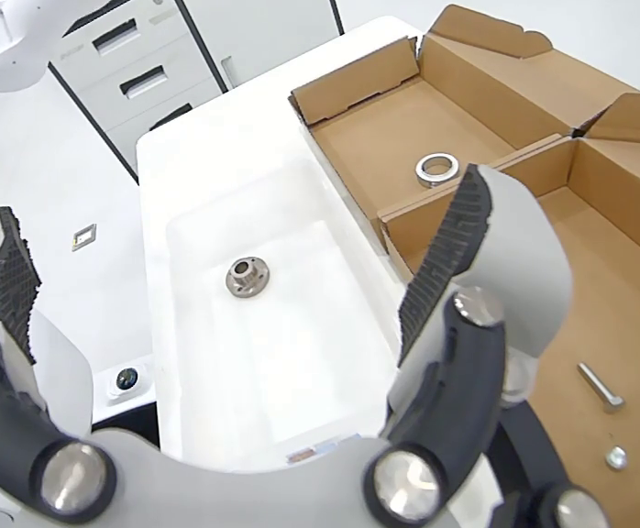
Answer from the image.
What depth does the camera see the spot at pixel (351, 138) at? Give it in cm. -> 65.7
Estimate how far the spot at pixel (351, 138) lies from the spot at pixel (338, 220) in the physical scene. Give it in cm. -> 16.0
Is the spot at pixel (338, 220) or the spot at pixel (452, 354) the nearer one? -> spot at pixel (452, 354)
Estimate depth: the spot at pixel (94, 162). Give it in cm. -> 220.0
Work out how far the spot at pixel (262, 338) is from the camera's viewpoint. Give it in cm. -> 50.5
